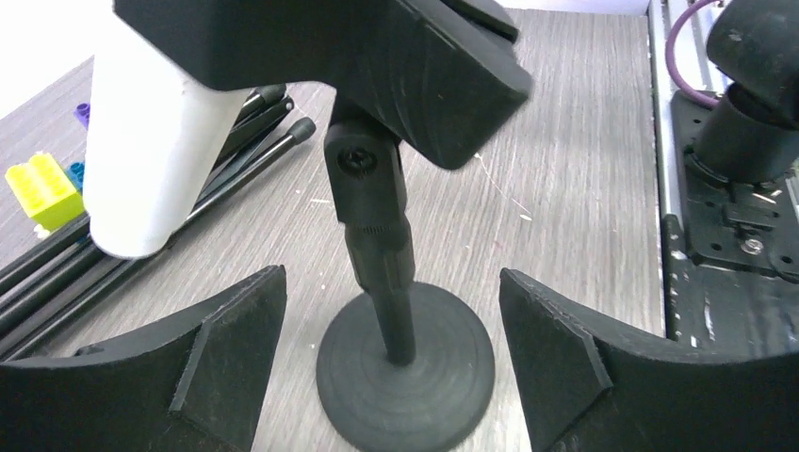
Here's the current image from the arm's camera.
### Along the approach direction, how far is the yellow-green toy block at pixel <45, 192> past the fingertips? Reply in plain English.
Counting only the direction the gripper points, the yellow-green toy block at pixel <45, 192> is ahead of the jaw tips by 12.3 centimeters.

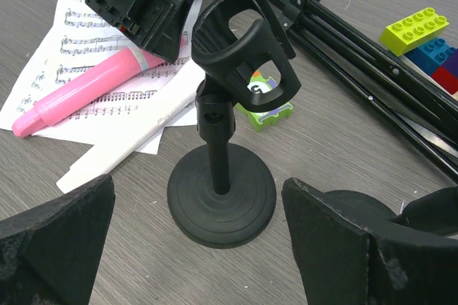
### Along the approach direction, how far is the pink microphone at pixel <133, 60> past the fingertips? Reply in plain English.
Counting only the direction the gripper points, the pink microphone at pixel <133, 60> is ahead of the jaw tips by 23.0 centimeters.

